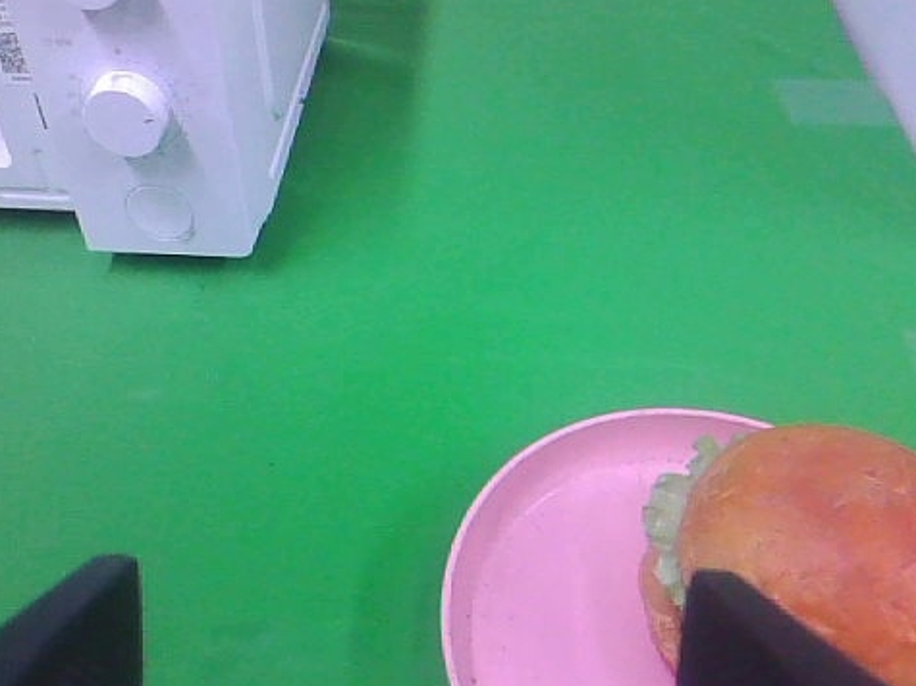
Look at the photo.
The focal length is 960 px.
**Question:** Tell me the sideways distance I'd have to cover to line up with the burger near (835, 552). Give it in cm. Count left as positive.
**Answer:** -12.9

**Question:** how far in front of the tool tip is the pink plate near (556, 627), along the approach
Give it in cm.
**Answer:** 21.9

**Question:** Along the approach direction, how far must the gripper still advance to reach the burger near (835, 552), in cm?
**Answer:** 15.3

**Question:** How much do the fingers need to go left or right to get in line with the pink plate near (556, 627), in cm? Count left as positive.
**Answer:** -5.8

